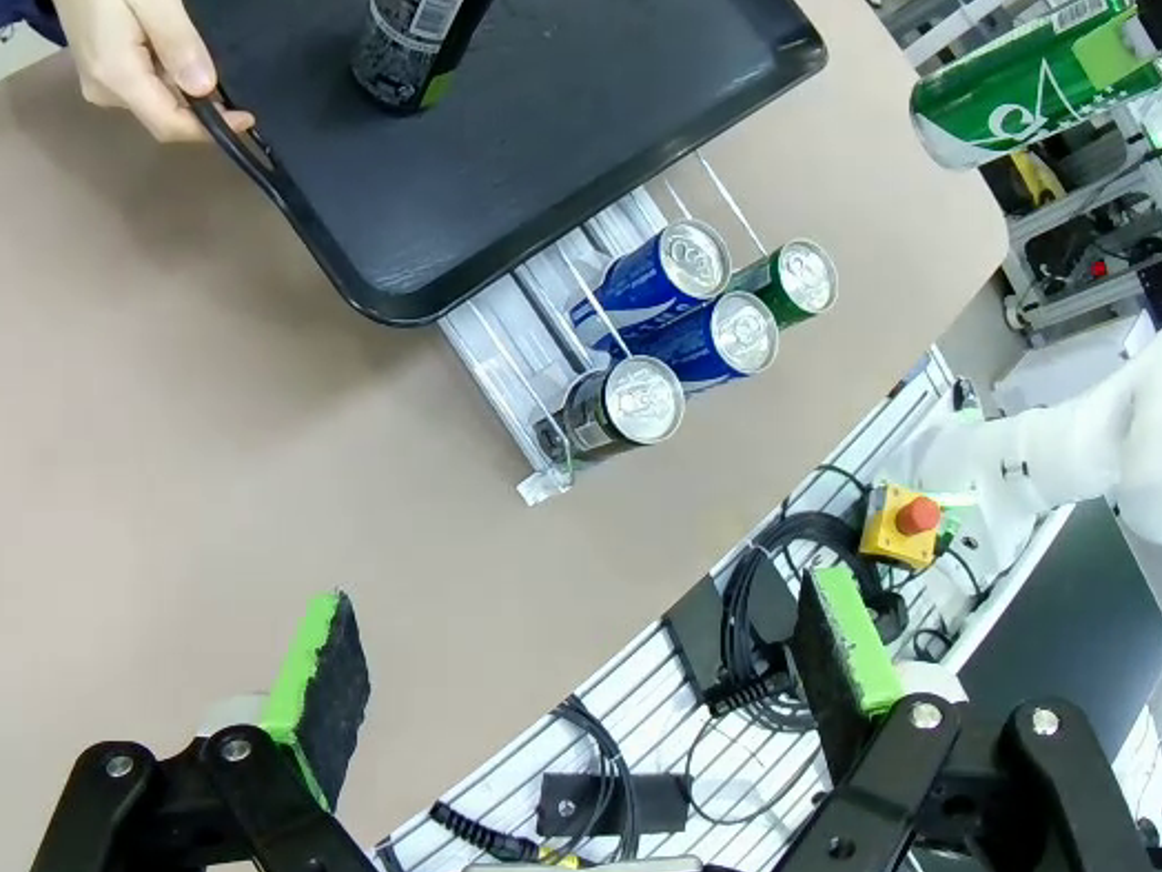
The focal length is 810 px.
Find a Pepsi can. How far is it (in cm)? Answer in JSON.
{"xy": [675, 274], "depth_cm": 46.9}
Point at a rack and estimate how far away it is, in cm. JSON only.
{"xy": [515, 340], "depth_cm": 57.2}
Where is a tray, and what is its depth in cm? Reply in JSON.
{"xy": [624, 47], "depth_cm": 52.6}
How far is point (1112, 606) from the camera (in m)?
0.886
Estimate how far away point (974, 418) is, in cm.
91.2
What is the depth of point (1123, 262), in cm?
208.0
